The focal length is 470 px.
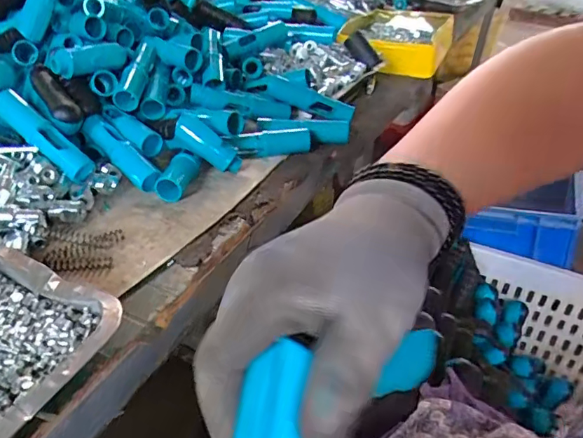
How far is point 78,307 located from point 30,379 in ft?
0.195

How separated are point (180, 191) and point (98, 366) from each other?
0.225m

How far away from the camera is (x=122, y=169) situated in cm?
53.4

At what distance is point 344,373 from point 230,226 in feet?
1.062

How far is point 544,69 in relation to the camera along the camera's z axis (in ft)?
1.009

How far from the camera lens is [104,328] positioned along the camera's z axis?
1.035 ft

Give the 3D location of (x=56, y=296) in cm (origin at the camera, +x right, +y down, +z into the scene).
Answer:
(-18.0, 5.9, 35.5)

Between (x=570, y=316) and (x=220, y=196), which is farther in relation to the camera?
(x=570, y=316)

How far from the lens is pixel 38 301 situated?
1.163 ft

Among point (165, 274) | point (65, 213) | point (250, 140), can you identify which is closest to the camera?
point (165, 274)

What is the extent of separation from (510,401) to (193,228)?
63.1cm

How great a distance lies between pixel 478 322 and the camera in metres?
0.808

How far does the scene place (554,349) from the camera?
0.953 m

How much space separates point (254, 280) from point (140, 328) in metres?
0.211

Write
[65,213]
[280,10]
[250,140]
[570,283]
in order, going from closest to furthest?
[65,213] → [250,140] → [570,283] → [280,10]

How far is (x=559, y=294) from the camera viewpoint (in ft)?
2.942

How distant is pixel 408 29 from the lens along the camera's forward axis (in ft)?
4.335

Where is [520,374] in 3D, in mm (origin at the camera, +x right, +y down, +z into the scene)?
(421, 285, 886)

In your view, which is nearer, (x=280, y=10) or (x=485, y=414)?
(x=485, y=414)

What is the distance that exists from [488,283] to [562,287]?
12.6cm

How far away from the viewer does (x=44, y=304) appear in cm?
35.2

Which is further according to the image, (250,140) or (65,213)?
(250,140)

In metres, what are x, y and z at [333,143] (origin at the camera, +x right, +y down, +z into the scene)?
(0.056, -0.103, 0.646)
